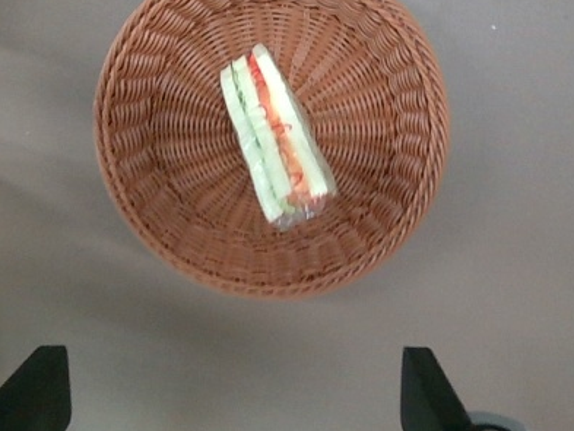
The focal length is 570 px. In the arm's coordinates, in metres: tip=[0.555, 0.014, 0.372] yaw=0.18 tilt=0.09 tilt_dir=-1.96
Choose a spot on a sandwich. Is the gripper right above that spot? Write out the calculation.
Sandwich: at (276, 142)
Where the gripper would land: (281, 160)
Error right in the image ≈ -0.003 m
Error up in the image ≈ 0.011 m
Image right, in the arm's axes = (cos(yaw), sin(yaw)) = (cos(0.18), sin(0.18)) = (0.984, 0.179)
Image up, in the arm's axes = (-sin(yaw), cos(yaw)) = (-0.179, 0.984)
Move = error right * image right + error up * image up = -0.003 * (0.984, 0.179) + 0.011 * (-0.179, 0.984) = (-0.005, 0.010) m
Goal = tip + move = (0.555, 0.014) + (-0.005, 0.010) = (0.550, 0.024) m
Length of the move = sqrt((-0.005)^2 + 0.010^2) = 0.011 m
Lined up (within 0.02 m)? 0.011 < 0.02, so yes
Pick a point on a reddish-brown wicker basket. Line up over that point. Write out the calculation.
Reddish-brown wicker basket: at (148, 108)
Where the gripper would land: (281, 160)
Error right in the image ≈ -0.122 m
Error up in the image ≈ 0.026 m
Image right, in the arm's axes = (cos(yaw), sin(yaw)) = (cos(0.18), sin(0.18)) = (0.984, 0.179)
Image up, in the arm's axes = (-sin(yaw), cos(yaw)) = (-0.179, 0.984)
Move = error right * image right + error up * image up = -0.122 * (0.984, 0.179) + 0.026 * (-0.179, 0.984) = (-0.125, 0.004) m
Goal = tip + move = (0.555, 0.014) + (-0.125, 0.004) = (0.430, 0.018) m
Length of the move = sqrt((-0.125)^2 + 0.004^2) = 0.125 m
Lined up before the move (within 0.02 m)? 0.125 >= 0.02, so no
